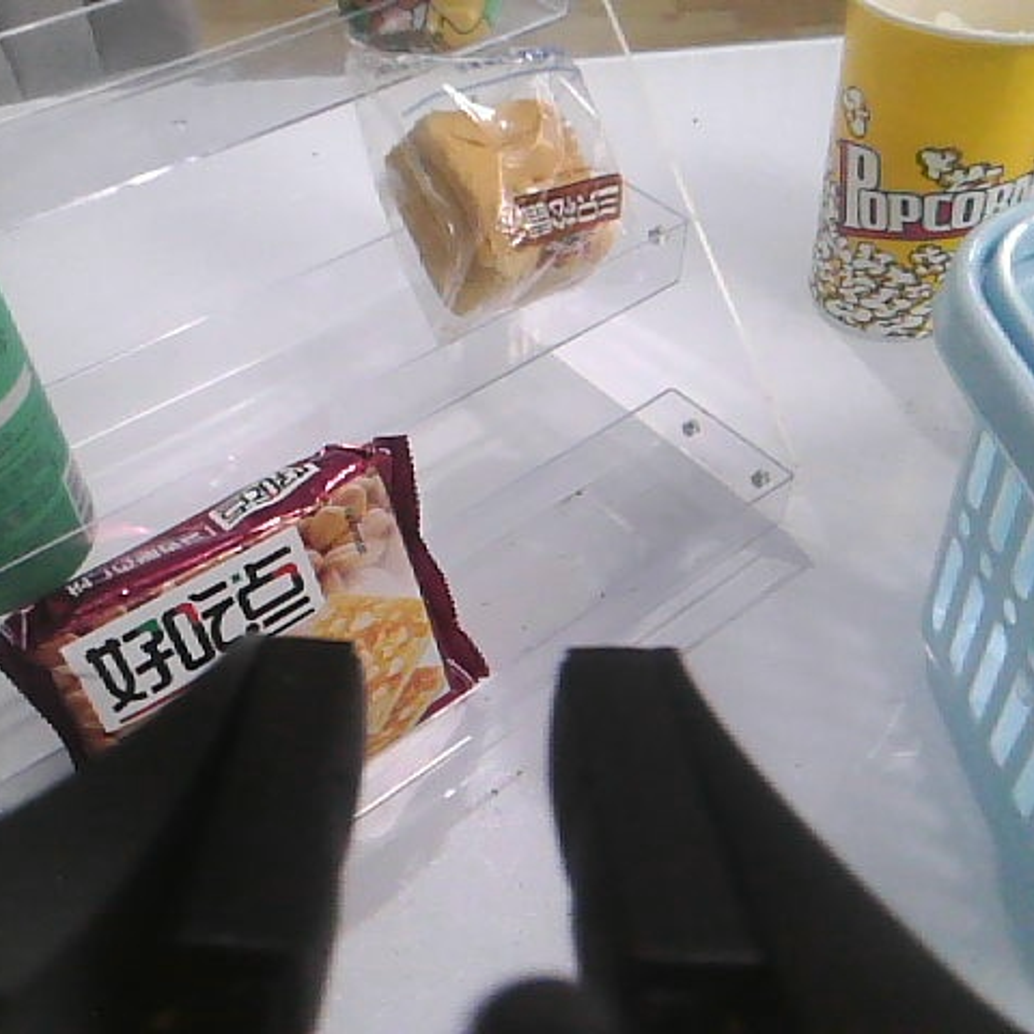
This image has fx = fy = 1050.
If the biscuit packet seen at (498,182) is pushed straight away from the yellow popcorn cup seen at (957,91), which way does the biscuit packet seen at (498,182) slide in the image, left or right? left
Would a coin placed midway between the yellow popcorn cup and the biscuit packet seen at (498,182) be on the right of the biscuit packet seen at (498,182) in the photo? yes
